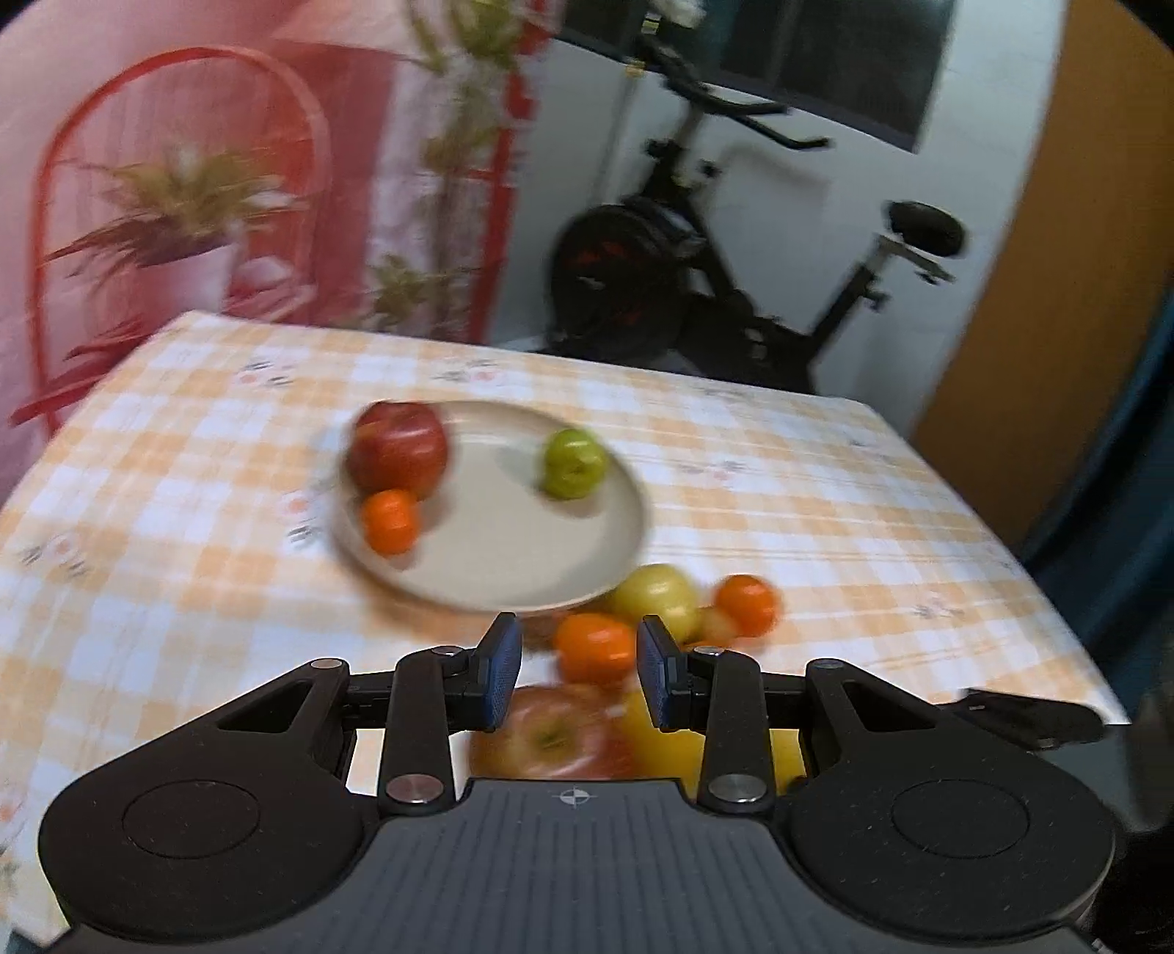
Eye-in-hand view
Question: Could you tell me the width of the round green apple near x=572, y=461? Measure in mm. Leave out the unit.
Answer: 41

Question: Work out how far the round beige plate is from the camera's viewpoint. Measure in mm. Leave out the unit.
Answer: 319

